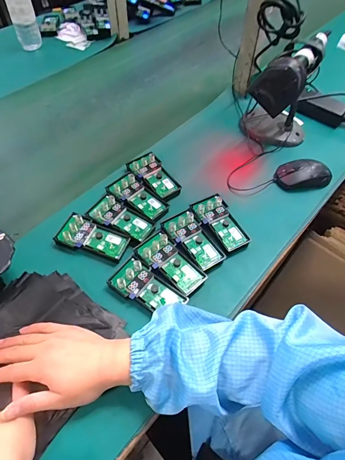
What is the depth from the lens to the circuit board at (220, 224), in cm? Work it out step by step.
Edges: (202, 199), (237, 250)
Actual span across the view ≈ 10.9 cm
Span in the image = √((237 - 202)² + (250 - 199)²) = 62 px
Focal length ≈ 320 px
Depth = focal length · actual span / span in the image = 320 · 10.9 / 62 = 56.3 cm
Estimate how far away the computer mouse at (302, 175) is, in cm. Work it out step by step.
Edges: (273, 178), (331, 172)
Actual span across the view ≈ 11.6 cm
Span in the image = √((331 - 273)² + (178 - 172)²) = 58 px
Depth = focal length · actual span / span in the image = 320 · 11.6 / 58 = 64.0 cm
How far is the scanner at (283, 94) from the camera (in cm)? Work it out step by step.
Edges: (320, 32), (291, 147)
Actual span across the view ≈ 23.2 cm
Span in the image = √((320 - 291)² + (147 - 32)²) = 119 px
Depth = focal length · actual span / span in the image = 320 · 23.2 / 119 = 62.4 cm
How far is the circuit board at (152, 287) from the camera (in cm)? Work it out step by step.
Edges: (128, 258), (185, 303)
Actual span across the view ≈ 10.9 cm
Span in the image = √((185 - 128)² + (303 - 258)²) = 73 px
Depth = focal length · actual span / span in the image = 320 · 10.9 / 73 = 47.8 cm
